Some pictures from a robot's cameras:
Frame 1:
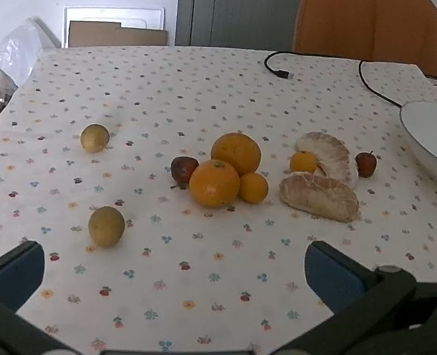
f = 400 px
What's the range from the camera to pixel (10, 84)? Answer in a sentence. In this image, the depth of pixel (10, 84) is roughly 1589 millimetres.
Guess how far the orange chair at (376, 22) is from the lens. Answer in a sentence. Relative to the camera, the orange chair at (376, 22) sits at a depth of 882 millimetres.
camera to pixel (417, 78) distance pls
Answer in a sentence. The camera sees pixel (417, 78) at a depth of 683 millimetres.
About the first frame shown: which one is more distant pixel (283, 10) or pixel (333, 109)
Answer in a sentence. Between pixel (283, 10) and pixel (333, 109), the greater distance from the camera belongs to pixel (283, 10).
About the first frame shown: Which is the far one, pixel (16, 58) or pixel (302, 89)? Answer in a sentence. Of the pair pixel (16, 58) and pixel (302, 89), the one farther out is pixel (16, 58).
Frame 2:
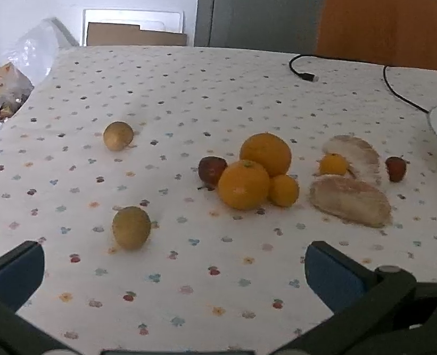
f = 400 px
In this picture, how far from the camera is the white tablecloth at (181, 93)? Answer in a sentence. The white tablecloth at (181, 93) appears at a camera distance of 469 millimetres.
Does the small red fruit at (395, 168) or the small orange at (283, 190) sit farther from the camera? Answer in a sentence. Of the small red fruit at (395, 168) and the small orange at (283, 190), the one with the larger depth is the small red fruit.
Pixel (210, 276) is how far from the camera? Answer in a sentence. Relative to the camera, pixel (210, 276) sits at a depth of 249 millimetres.
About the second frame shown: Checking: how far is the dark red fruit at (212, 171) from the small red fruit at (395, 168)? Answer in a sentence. A straight line from the dark red fruit at (212, 171) to the small red fruit at (395, 168) would be 183 millimetres long.
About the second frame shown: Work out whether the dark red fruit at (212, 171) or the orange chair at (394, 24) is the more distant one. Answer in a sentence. Ranking the dark red fruit at (212, 171) and the orange chair at (394, 24) by depth, the farther comes out as the orange chair.
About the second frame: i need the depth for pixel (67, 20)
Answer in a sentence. The image puts pixel (67, 20) at a depth of 1653 millimetres.
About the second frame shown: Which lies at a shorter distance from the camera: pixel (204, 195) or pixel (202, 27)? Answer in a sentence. Between pixel (202, 27) and pixel (204, 195), the nearer to the camera turns out to be pixel (204, 195).
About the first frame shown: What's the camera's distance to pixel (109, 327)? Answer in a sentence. The z-distance from the camera to pixel (109, 327) is 218 millimetres.
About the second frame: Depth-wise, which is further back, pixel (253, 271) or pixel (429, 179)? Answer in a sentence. Comparing how far pixel (253, 271) and pixel (429, 179) are from the camera, the farther is pixel (429, 179).
